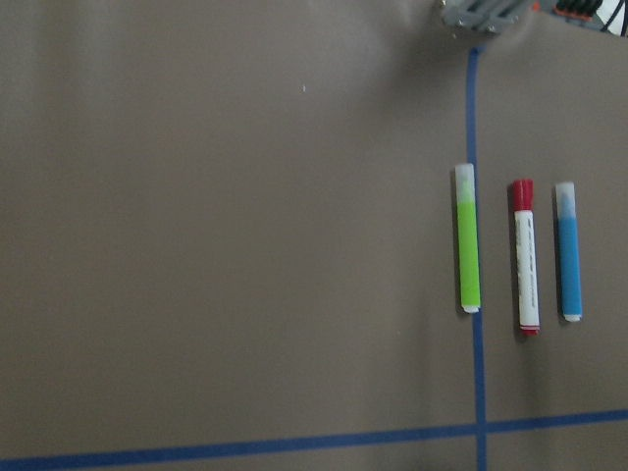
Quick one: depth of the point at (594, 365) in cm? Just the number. 43.3
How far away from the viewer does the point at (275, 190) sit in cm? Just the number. 36.7
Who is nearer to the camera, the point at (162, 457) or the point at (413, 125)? point at (162, 457)
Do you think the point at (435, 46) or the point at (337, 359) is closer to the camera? point at (337, 359)
